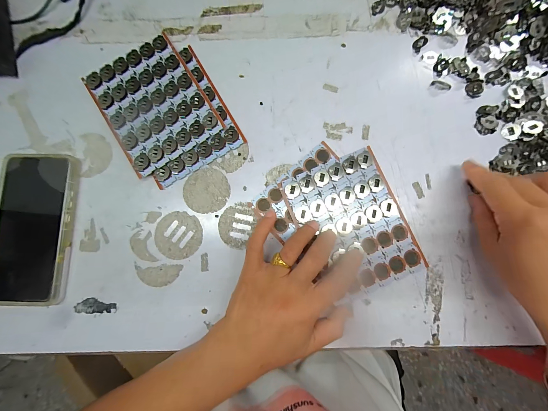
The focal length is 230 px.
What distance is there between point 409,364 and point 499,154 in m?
1.051

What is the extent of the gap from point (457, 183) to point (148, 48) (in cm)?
40.8

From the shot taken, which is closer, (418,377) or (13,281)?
(13,281)

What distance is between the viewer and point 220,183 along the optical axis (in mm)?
275

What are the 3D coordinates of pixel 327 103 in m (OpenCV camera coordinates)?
(0.066, -0.126, 0.287)

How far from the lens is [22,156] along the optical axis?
0.279 metres

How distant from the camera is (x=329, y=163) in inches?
10.66

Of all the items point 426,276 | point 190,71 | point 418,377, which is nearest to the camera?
point 426,276

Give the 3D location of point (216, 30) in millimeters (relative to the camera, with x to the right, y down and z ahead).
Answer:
(-76, -230, 304)

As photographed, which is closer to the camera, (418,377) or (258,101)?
(258,101)

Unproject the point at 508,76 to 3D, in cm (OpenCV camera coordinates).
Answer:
(29.0, -15.9, 28.6)

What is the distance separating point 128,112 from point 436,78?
0.380 m

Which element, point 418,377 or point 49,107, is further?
point 418,377

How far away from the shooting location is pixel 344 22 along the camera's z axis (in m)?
0.301

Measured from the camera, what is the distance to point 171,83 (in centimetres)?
28.2

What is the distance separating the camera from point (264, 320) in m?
0.203

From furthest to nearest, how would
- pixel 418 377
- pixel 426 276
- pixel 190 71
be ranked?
pixel 418 377
pixel 190 71
pixel 426 276

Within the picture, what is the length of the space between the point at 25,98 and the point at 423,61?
1.654ft

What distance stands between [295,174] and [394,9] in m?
0.258

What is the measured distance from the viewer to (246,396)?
23.3 cm

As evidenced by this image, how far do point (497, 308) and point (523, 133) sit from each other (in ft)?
0.659

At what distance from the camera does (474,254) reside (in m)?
0.259

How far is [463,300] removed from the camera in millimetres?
254
